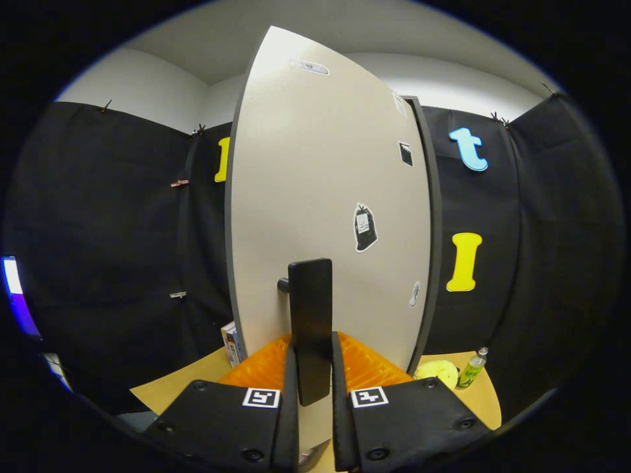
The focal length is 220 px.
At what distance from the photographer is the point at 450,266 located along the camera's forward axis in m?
0.74

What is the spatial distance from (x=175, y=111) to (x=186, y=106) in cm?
12.1

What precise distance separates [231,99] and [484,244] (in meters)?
1.61

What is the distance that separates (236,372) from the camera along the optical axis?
0.08 m

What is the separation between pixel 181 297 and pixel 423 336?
1.12 m

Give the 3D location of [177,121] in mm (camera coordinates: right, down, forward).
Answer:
(-828, -805, 912)

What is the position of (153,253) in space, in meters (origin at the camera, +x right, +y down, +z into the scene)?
(-0.790, 0.083, 0.832)

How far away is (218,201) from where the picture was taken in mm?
1016

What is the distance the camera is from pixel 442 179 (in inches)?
29.03

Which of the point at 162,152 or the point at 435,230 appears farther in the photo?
the point at 162,152

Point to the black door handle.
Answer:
(311, 321)

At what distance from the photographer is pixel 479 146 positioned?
2.167ft

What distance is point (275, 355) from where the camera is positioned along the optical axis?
0.347 ft

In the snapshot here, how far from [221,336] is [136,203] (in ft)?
3.00

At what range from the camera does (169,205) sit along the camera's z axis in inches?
36.86

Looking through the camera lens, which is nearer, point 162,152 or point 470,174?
point 470,174

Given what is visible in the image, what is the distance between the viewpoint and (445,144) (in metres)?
0.72

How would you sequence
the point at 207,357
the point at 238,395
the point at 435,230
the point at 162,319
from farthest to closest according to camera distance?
the point at 162,319, the point at 207,357, the point at 435,230, the point at 238,395
